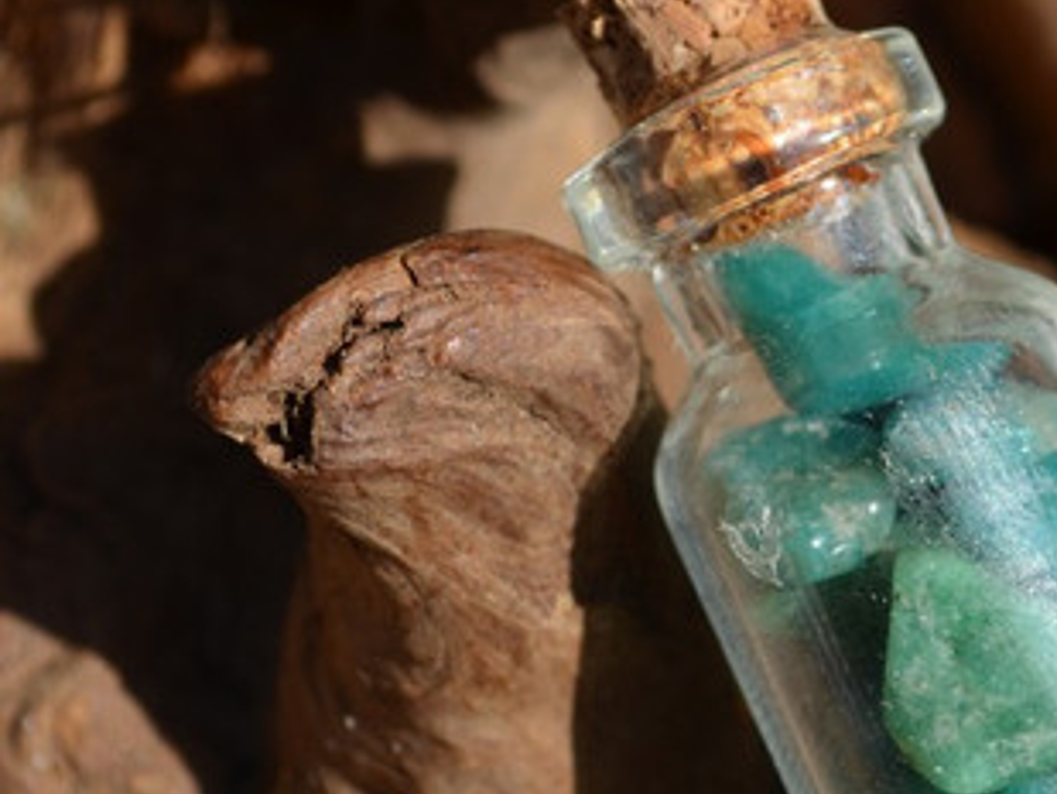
what depth is the point at (265, 788) at
Use metres. Leave out the unit. -> 0.127
Tell me how far it is between the bottle neck at (808, 237) and the point at (94, 15). Use metres. Leave out the unit. -> 0.038
Quick one: depth of the bottle lip at (750, 145), in metres? Leave out the unit. -> 0.107
The bottle neck at (808, 237) closer than 0.09m to the lens? -> no
The glass vial at (959, 604) closer than 0.084m to the lens? -> no
From where this photo was taken, how far away is the point at (94, 15), in metres? Leave out the unit. -> 0.136
Tell which is farther away: the point at (675, 272) or the point at (76, 179). -> point at (76, 179)
